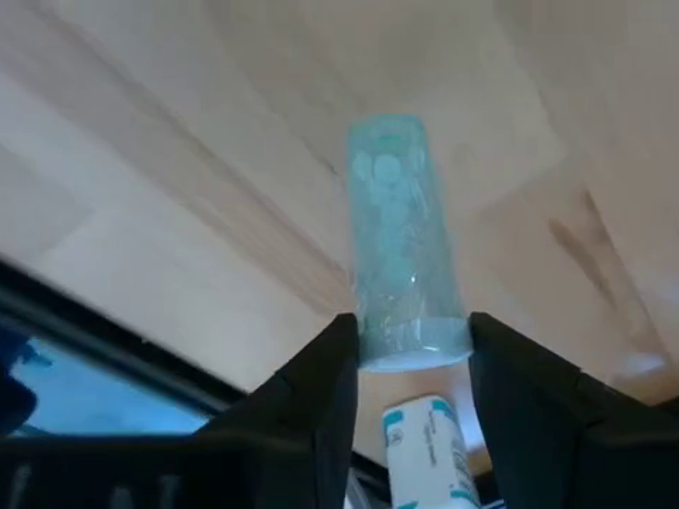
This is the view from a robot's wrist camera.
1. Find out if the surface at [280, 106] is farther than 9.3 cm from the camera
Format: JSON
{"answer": true}
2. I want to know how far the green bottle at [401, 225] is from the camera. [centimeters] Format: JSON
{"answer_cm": 11.1}
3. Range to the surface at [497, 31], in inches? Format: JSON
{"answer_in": 5.0}
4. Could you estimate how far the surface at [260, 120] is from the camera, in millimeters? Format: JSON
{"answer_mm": 145}
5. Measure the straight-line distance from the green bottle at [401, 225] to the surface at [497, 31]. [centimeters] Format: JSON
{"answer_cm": 6.6}
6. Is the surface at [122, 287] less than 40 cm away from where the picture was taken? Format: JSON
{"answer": true}
